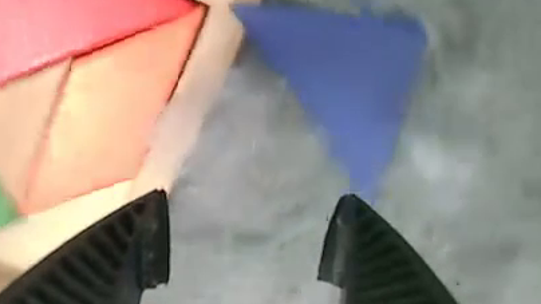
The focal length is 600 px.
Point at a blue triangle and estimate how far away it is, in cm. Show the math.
Position in the image: (350, 67)
Edge pixels: (302, 105), (419, 24)
Span in pixels = sqrt((419 - 302)^2 + (105 - 24)^2) = 142 px
Real span ≈ 3.5 cm
Depth = focal length * real span / span in pixels = 600 * 3.5 / 142 = 14.8 cm
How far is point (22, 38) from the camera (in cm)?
14.4
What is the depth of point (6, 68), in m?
0.147
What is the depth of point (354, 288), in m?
0.099
